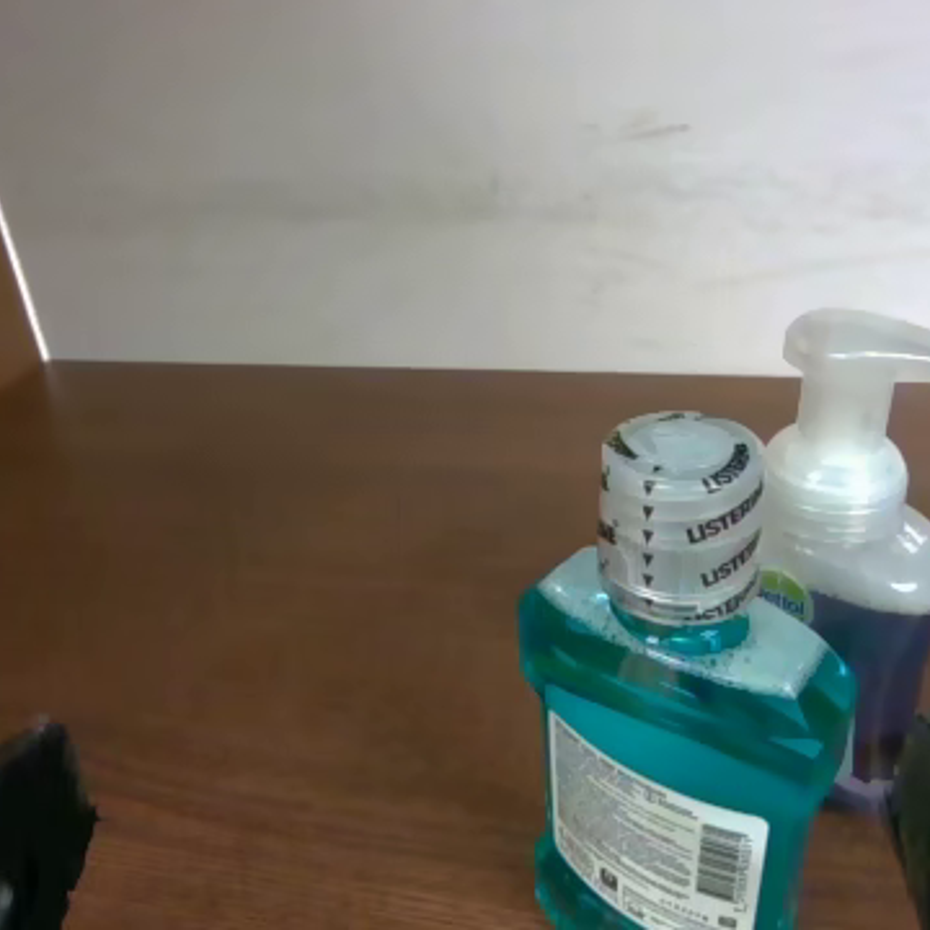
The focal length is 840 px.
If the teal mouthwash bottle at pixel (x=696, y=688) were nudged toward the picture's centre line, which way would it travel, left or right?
left
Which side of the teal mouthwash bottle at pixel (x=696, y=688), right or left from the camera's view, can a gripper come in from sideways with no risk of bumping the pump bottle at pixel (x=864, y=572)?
left
